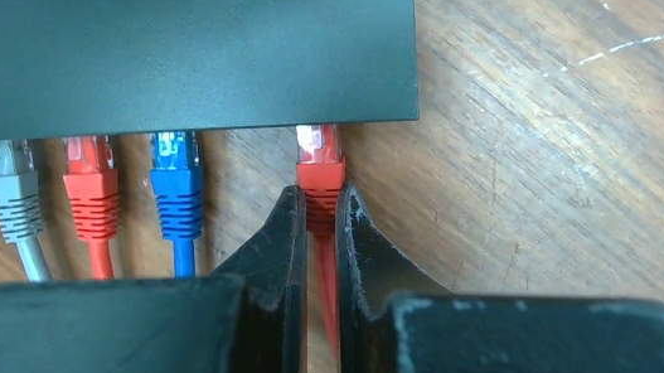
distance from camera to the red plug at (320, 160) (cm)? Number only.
13.6
